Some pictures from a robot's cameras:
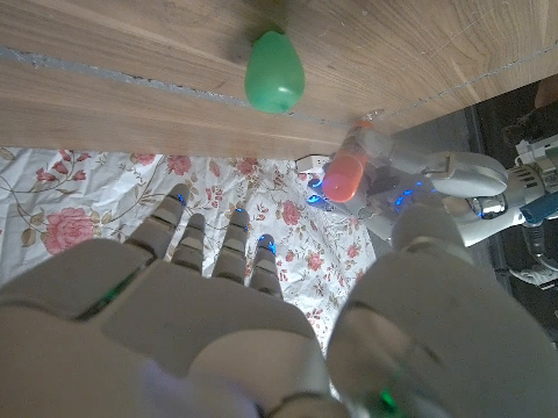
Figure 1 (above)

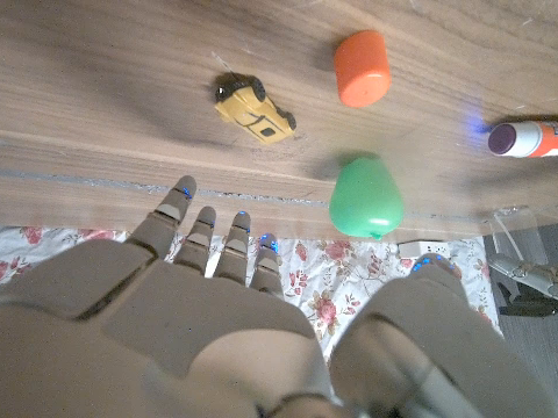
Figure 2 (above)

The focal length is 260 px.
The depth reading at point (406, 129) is 23.5 centimetres.
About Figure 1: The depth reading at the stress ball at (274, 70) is 27.7 centimetres.
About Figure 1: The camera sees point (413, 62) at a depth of 44.6 centimetres.
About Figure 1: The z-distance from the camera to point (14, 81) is 26.3 centimetres.
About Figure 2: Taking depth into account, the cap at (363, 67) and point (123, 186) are 28.1 centimetres apart.
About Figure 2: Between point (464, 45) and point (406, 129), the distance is 7.8 centimetres.
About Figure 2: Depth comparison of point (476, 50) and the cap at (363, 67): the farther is point (476, 50).
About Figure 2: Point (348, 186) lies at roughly 26.3 centimetres from the camera.
